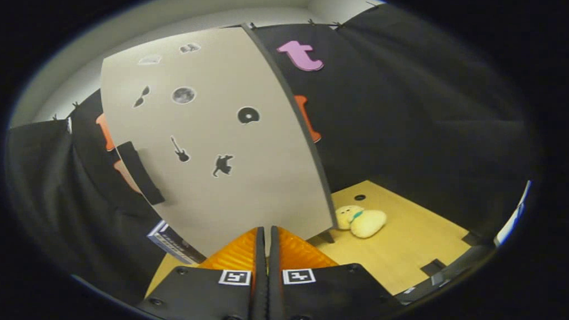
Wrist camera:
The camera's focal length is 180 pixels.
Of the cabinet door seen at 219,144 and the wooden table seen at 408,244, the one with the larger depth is the wooden table.
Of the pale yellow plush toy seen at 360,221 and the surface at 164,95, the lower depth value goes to the surface at 164,95.
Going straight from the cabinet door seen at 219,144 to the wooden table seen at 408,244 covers 0.603 metres.
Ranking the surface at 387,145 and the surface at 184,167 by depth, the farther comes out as the surface at 387,145.
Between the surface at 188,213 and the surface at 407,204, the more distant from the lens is the surface at 407,204.
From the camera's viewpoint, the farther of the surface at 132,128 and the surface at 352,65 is the surface at 352,65.
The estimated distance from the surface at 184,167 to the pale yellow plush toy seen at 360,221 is 0.511 metres.
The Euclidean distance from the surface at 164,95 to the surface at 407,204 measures 0.854 metres.
